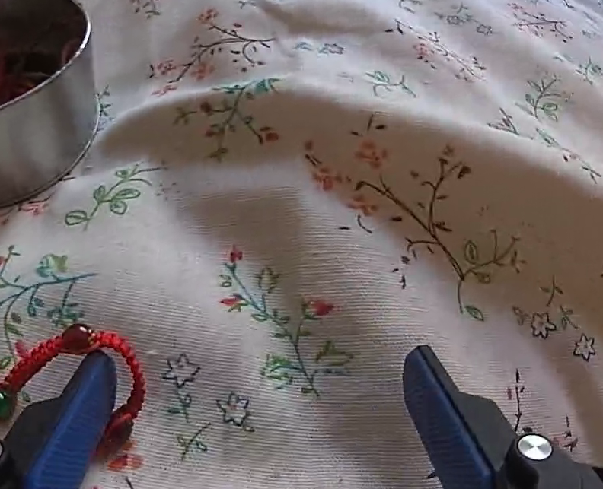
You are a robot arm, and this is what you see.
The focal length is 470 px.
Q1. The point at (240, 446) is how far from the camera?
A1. 11.9 centimeters

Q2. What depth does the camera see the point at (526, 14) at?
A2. 26.2 centimeters

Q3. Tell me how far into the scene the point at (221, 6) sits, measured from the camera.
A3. 20.4 centimeters

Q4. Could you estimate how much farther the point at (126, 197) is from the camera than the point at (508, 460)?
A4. 8.4 centimeters

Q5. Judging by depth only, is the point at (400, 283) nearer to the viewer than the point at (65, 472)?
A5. no

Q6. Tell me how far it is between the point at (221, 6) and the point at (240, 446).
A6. 19.2 centimeters

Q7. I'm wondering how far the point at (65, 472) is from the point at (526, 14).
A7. 33.7 centimeters

